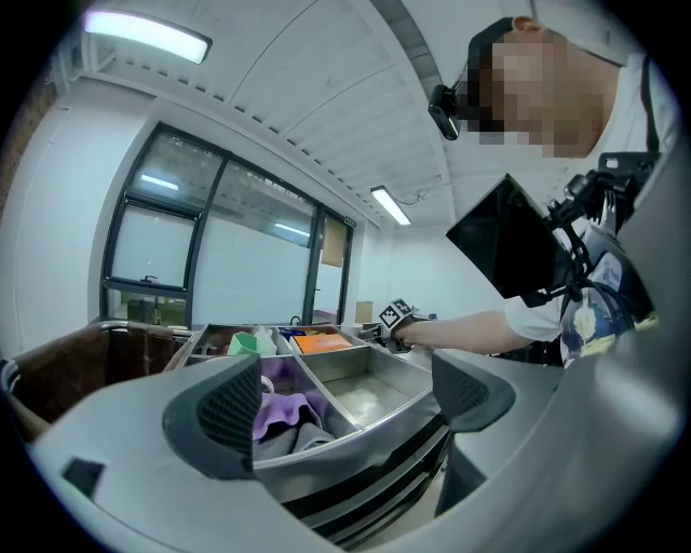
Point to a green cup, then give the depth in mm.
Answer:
(244, 342), 302 mm

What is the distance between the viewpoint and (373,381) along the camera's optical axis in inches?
14.27

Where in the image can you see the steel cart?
(346, 448)

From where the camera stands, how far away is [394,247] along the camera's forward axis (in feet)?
11.853

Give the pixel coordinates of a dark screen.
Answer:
[516, 242]

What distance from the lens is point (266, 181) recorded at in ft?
6.352

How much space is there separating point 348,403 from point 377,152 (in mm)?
2328

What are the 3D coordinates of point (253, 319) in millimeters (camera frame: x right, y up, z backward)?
(-1241, -610, -1919)

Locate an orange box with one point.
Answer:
[322,342]

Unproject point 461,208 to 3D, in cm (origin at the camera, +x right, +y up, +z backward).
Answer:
(214.0, 120.4, -258.2)

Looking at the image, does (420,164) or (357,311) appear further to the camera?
(357,311)

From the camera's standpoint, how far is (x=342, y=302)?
3.217 metres

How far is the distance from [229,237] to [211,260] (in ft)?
1.147

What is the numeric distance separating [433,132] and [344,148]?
3.499 ft

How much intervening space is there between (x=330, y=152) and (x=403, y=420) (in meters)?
2.456

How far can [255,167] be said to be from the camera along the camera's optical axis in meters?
1.742

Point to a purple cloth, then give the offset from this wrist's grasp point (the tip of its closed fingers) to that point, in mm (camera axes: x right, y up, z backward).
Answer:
[283,412], offset (-105, -157, -81)

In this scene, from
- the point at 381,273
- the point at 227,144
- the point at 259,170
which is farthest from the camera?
the point at 381,273

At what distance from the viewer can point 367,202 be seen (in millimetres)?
3031

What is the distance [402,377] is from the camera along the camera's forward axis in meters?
0.322

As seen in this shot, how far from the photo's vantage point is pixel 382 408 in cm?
26.4
